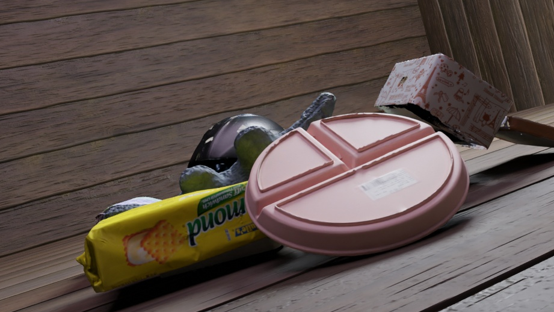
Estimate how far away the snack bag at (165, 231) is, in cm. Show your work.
Opposite edges: (76, 260), (248, 216)
Physical size ≈ 20.4 cm
Size in pixels = √((248 − 76)² + (260 − 216)²) = 178 px
Focal length ≈ 550 px
Distance = focal length × physical size ÷ size in pixels = 550 × 20.4 ÷ 178 = 63.0 cm
